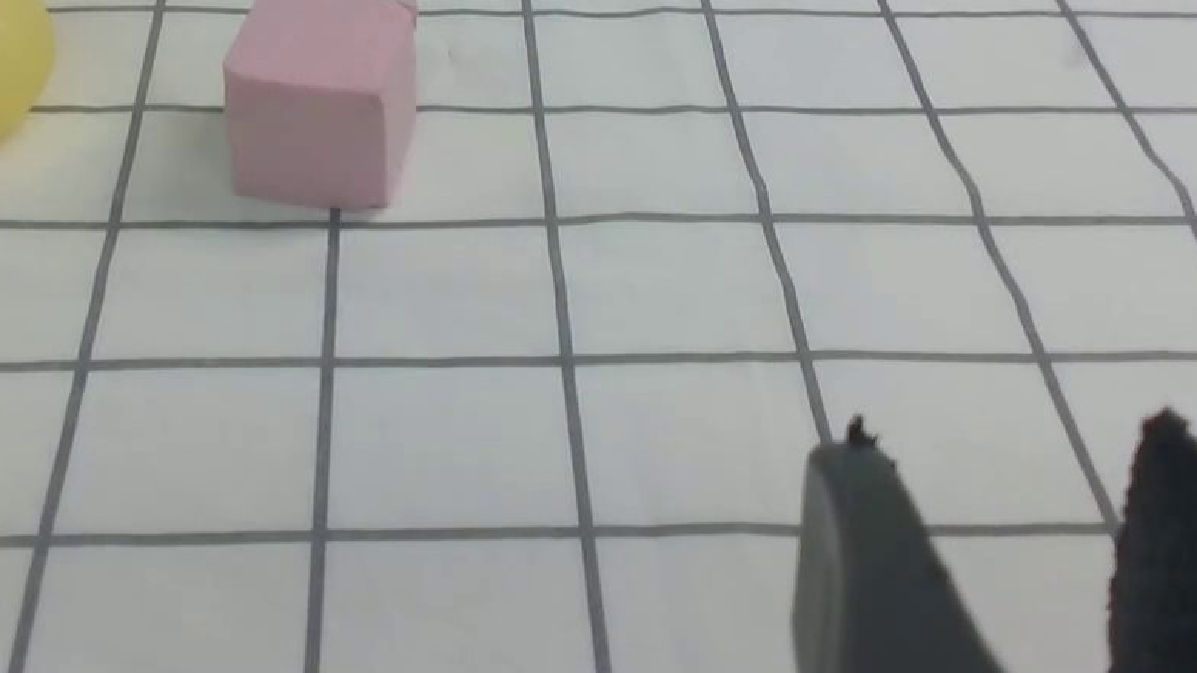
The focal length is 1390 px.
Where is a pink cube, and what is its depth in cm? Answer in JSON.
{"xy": [322, 54], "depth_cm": 29.2}
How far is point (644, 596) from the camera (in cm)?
23.8
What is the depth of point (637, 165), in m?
0.319
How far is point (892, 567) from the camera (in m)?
0.093
